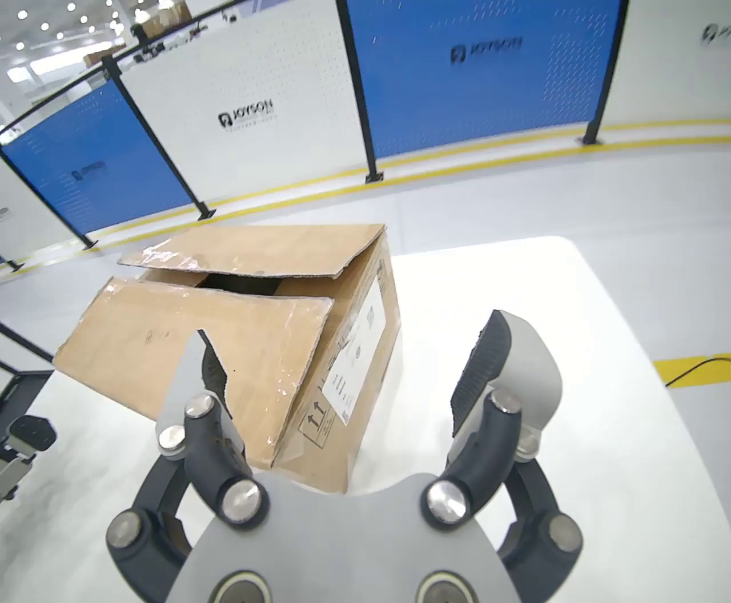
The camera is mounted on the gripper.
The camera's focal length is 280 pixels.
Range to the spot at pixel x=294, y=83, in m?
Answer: Approximately 1.673 metres.
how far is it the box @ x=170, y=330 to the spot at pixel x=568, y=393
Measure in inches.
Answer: Approximately 16.0 inches.
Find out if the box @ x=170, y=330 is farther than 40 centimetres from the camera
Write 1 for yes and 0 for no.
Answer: 0
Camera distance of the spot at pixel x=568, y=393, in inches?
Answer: Approximately 11.6 inches.
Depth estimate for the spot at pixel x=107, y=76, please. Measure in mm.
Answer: Approximately 1517 millimetres.
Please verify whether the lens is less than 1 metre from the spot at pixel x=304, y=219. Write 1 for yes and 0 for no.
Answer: 0
